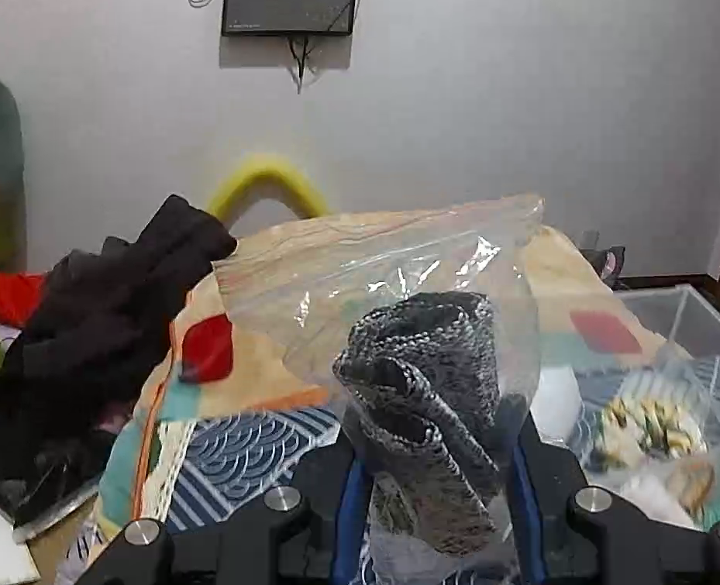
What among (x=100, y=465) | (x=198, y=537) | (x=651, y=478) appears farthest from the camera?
(x=100, y=465)

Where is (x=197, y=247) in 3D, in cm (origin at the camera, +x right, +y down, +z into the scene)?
(-28.0, -7.5, 78.1)

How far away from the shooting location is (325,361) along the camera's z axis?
0.307 ft

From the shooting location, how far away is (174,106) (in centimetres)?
135.4

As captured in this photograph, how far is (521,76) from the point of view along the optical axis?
145.0 cm

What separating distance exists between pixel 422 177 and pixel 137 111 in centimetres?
99.1

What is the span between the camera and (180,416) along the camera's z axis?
0.508 meters

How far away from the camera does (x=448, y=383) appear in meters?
0.094

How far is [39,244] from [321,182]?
3.555 ft

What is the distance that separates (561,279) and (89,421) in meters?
0.790

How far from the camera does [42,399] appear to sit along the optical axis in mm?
548

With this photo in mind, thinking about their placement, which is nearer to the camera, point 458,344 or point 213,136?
point 458,344

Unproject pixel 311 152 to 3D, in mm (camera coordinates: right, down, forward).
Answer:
(-164, -449, 1495)

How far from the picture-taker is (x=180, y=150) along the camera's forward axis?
142.3cm

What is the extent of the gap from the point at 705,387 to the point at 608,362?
0.271 feet

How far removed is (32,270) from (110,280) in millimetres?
1101

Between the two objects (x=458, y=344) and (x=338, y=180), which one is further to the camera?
(x=338, y=180)

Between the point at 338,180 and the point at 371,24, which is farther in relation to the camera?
the point at 338,180

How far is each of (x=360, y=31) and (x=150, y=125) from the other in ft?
2.380

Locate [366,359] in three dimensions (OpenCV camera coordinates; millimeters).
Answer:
(1, 13, 92)

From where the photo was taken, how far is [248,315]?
0.330 ft

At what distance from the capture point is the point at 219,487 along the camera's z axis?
271 millimetres

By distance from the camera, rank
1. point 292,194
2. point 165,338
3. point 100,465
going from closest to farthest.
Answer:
point 100,465 < point 165,338 < point 292,194
